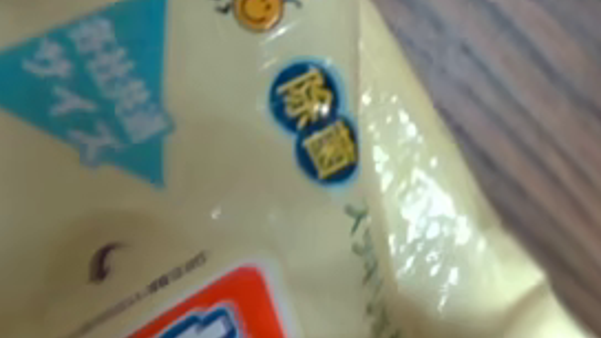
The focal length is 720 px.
### the camera and the spot at [513, 263] less than 0.076 metres apart?
[A] Yes
[B] No
B

### Estimate depth: the spot at [431, 235].
[A] 0.05 metres
[B] 0.15 metres
[C] 0.09 metres
[D] 0.26 metres
B

### depth from camera for the spot at [12, 182]
[A] 0.28 metres
[B] 0.14 metres
B

### What depth does the camera see the spot at [423, 111] at?
[A] 0.29 metres
[B] 0.15 metres
B

### is the camera less than 0.3 metres away from the spot at [573, 23]
[A] No
[B] Yes
B

### Looking at this photo, what's the depth of the spot at [575, 263]?
[A] 0.12 metres
[B] 0.16 metres
[C] 0.08 metres
B

### How far away from the viewer does the spot at [518, 193] sit?
[A] 0.09 metres
[B] 0.28 metres
[C] 0.16 metres
C

### what is distance between the spot at [12, 182] and the spot at [575, 263]
[A] 0.58 metres
[B] 0.27 metres
[C] 0.12 metres
C

